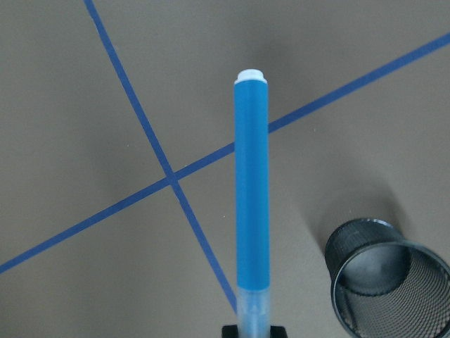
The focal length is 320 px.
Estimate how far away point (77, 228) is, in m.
0.412
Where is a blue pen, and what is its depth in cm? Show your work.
Location: (250, 84)
Opposite edges: (236, 203), (268, 203)
Size in pixels = 268 - 236 = 32 px
Physical size ~ 1.3 cm
Depth = focal length * physical size / size in pixels = 320 * 1.3 / 32 = 13.0 cm
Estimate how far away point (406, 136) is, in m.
0.327
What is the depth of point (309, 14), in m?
0.342
